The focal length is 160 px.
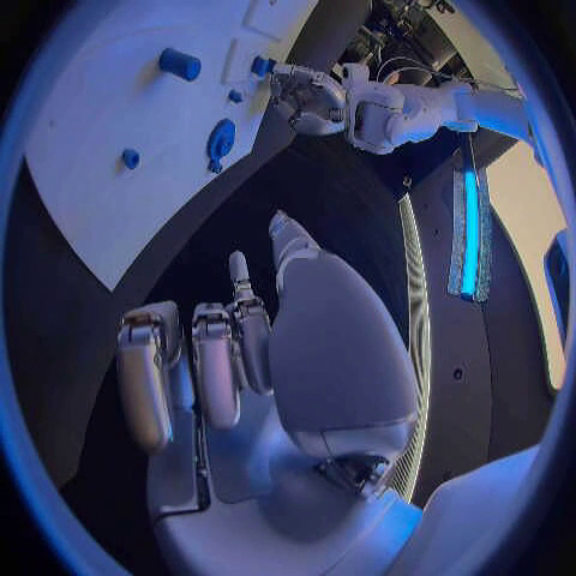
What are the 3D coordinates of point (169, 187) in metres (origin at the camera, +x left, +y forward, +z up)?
(0.164, 0.183, 0.116)

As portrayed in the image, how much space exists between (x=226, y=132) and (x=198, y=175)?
0.08 m

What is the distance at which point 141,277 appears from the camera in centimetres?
22.9

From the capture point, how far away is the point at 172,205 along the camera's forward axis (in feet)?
0.70

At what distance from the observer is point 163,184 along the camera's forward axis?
168mm

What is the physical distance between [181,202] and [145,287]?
15.7 centimetres

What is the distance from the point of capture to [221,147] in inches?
8.55

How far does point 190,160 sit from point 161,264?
0.19 meters

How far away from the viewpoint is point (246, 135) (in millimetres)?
292

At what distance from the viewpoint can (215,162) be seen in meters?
0.24

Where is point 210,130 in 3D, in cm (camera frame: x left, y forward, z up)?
(11.0, 18.6, 19.2)

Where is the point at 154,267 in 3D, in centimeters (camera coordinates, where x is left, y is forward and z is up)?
(25.7, 26.1, 3.4)

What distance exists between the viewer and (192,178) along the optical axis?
223 millimetres

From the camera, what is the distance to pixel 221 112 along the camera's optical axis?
17.8 centimetres

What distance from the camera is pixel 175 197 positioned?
0.689 ft
